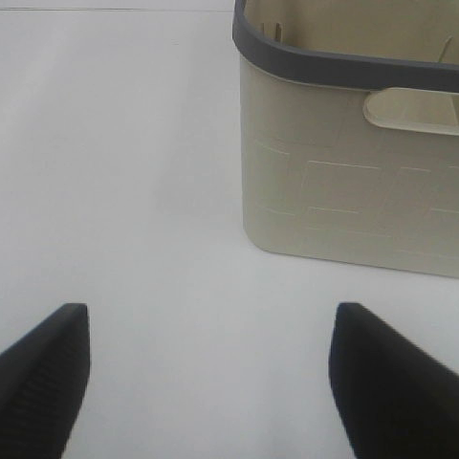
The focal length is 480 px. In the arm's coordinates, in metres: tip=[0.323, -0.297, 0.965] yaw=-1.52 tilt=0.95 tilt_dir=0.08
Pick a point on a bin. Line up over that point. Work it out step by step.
Bin: pixel (362, 190)
Going straight down, the gripper lands: below the picture
Offset right in the picture ~ 0.103 m
Offset up in the picture ~ 0.152 m
Picture right, in the arm's axes = (cos(yaw), sin(yaw)) = (cos(-1.52), sin(-1.52)) = (0.051, -0.999)
Picture up, in the arm's axes = (-sin(yaw), cos(yaw)) = (0.999, 0.051)
Move = offset right * picture right + offset up * picture up = 0.103 * (0.051, -0.999) + 0.152 * (0.999, 0.051) = (0.157, -0.095) m
Target = tip + move = (0.323, -0.297) + (0.157, -0.095) = (0.480, -0.392) m
Length of the move = sqrt(0.157**2 + (-0.095)**2) = 0.184 m
Lined up already (within 0.02 m)? 0.184 >= 0.02, so no
